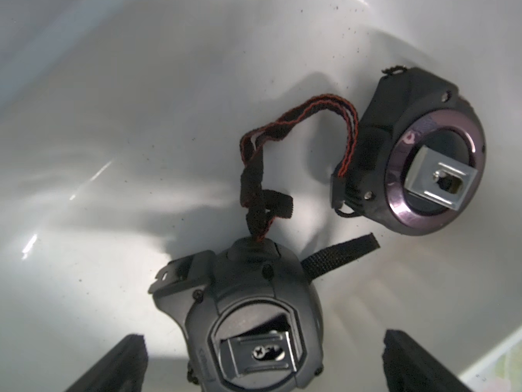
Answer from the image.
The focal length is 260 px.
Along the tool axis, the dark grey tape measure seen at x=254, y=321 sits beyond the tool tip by 1.1 centimeters.
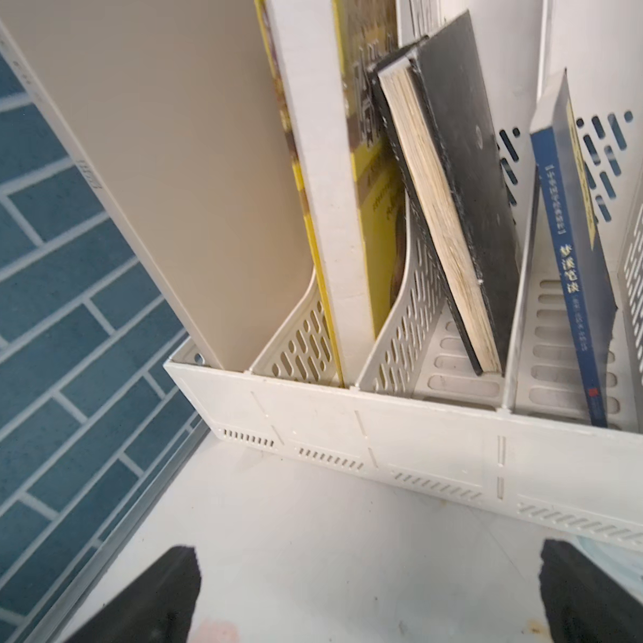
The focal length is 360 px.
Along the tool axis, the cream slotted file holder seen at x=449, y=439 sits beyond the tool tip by 8.9 centimeters.
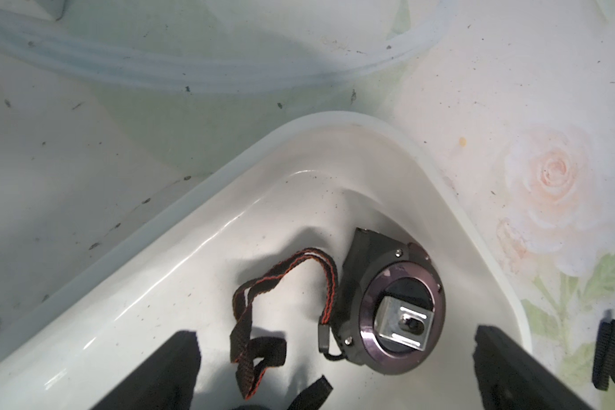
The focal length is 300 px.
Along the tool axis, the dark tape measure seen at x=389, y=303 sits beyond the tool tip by 4.2 centimeters.
